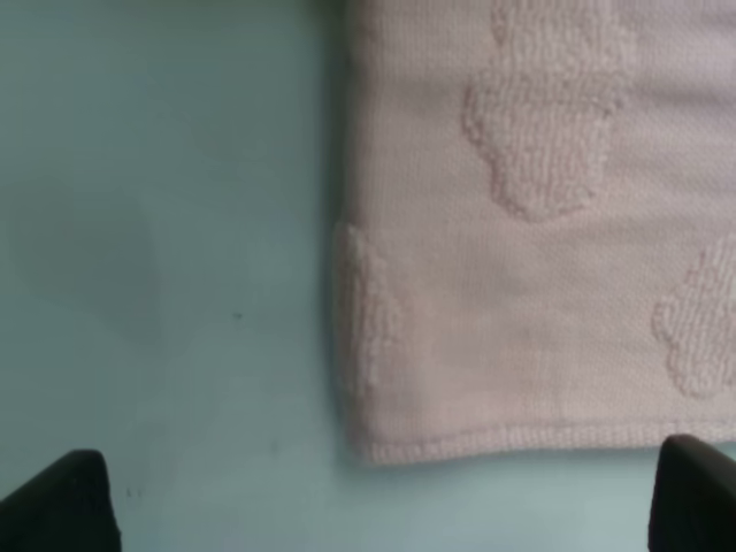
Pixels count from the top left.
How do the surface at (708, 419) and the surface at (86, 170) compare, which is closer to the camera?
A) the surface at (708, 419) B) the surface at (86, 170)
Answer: B
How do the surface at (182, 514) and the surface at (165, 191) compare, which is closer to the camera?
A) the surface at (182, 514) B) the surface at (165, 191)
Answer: B
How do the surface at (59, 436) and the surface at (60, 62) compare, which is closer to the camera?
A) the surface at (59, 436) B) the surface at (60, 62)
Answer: B
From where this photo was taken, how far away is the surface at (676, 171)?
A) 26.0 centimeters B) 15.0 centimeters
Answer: B
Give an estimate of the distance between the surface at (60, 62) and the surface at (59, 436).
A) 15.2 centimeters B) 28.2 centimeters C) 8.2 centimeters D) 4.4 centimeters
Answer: C
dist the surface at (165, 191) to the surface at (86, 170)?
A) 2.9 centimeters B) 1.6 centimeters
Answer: B
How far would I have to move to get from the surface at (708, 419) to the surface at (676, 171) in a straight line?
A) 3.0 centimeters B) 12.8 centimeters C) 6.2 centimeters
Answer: C
